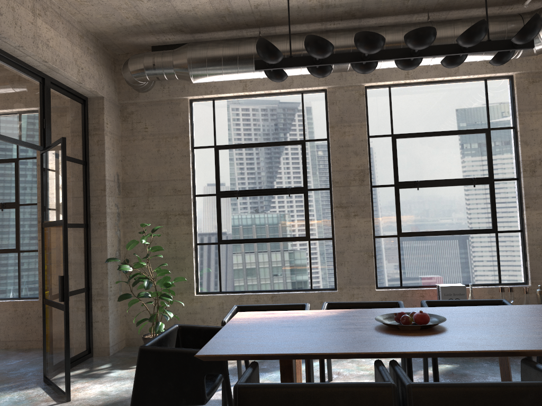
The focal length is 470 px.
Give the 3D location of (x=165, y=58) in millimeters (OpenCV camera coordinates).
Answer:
(-1214, -1666, 5422)

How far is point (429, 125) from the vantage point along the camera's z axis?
5.79m

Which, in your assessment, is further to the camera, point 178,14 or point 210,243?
point 210,243

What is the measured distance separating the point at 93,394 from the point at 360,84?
176 inches

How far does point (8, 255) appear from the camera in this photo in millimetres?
6296

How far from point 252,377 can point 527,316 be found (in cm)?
195

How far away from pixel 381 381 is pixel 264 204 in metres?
4.07

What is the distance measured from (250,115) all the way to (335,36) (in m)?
1.48

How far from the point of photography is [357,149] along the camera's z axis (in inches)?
228

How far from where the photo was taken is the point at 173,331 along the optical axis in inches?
132

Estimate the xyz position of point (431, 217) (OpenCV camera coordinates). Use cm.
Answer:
(196, 17, 573)

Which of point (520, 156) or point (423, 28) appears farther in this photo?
point (520, 156)

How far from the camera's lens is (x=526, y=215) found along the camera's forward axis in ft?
18.2

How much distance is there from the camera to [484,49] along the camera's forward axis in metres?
3.04

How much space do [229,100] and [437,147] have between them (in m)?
2.68

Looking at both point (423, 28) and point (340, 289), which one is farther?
point (340, 289)

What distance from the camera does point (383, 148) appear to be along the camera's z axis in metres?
5.83

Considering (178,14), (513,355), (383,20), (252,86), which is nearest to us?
(513,355)

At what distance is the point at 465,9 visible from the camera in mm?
5302

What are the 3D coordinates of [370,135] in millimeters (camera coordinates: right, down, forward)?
(1245, -842, 5857)

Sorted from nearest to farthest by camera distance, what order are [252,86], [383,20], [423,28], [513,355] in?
[513,355] < [423,28] < [383,20] < [252,86]

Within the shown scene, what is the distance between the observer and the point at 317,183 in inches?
232

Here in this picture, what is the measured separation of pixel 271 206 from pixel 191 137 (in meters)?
1.37
